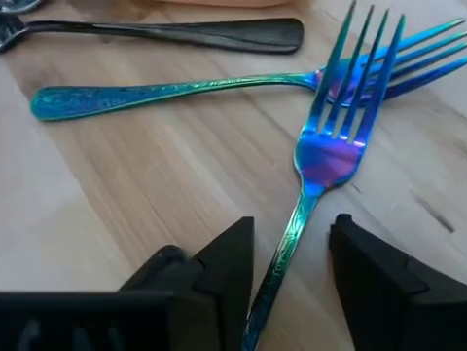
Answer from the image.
Operator: If a robot used the dark handle at (157, 34)'s position as its estimate of where the blue iridescent fork at (322, 161) is, which way would that estimate be off in the image, left or right?
Options: right | left
Robot: left
Operator: If the image were rotated 180 degrees, which side would the blue iridescent fork at (322, 161) be on, right or left?
Options: left | right
Robot: left
Operator: Swinging the camera to the right, is the dark handle at (157, 34) lost from view earlier or later than the middle of the current shot?
Options: earlier | later
Robot: earlier
